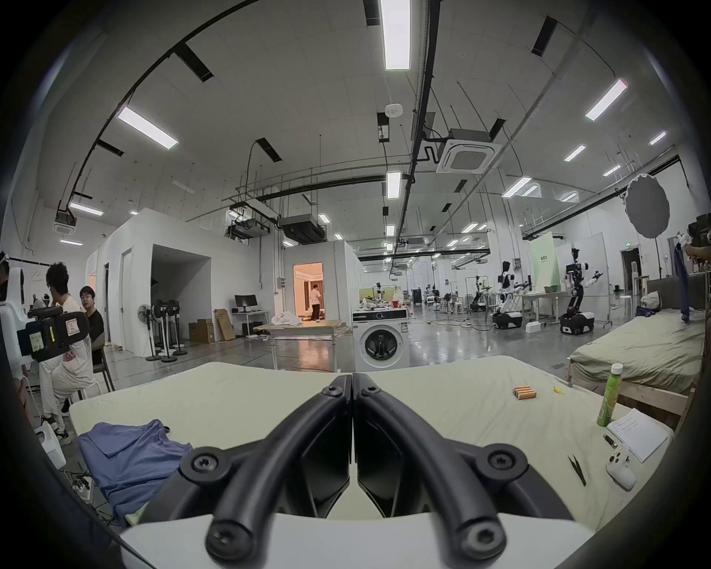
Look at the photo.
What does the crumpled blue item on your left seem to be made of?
It seems to be made of soft fabric.
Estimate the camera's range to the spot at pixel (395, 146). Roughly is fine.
18 feet.
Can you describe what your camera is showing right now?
My dark gripper is over a pale green cloth-covered surface with blue clothing and a few small items on it, in a large workshop-like room with a washing machine, people and other robots in the background.
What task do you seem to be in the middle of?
I can't tell for sure, as my gripper is closed and not visibly holding anything, but I may be about to tidy the clothing and small items in front of me.
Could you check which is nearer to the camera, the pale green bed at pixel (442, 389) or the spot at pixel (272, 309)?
The pale green bed at pixel (442, 389).
